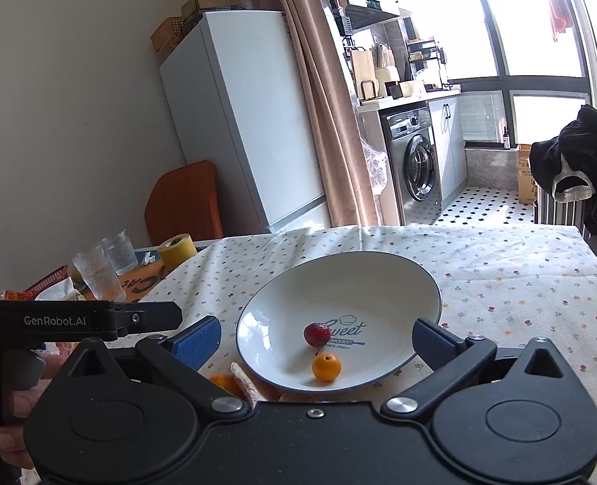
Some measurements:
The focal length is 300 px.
I'd like to know the distance between pixel (457, 89) and pixel (97, 53). (in feet) Tell me briefly.
=> Measured point to point, pixel (457, 89) and pixel (97, 53) are 8.8 feet apart.
Which would the camera see as farther away: pixel (457, 89) or pixel (147, 226)? Tell me briefly.
=> Seen from the camera, of pixel (457, 89) and pixel (147, 226) the further one is pixel (457, 89).
Kindly provide the distance between pixel (511, 245) and pixel (412, 192). (in feet) Tell me briefly.
=> Taking depth into account, pixel (511, 245) and pixel (412, 192) are 4.9 feet apart.
Order pixel (412, 192) and pixel (511, 245) by distance to the camera: which is closest? Tell me briefly.
=> Between pixel (412, 192) and pixel (511, 245), the one closer to the camera is pixel (511, 245).
Need depth of pixel (97, 53) from the camera. (in feet) Tell me briefly.
=> Pixel (97, 53) is at a depth of 3.2 feet.
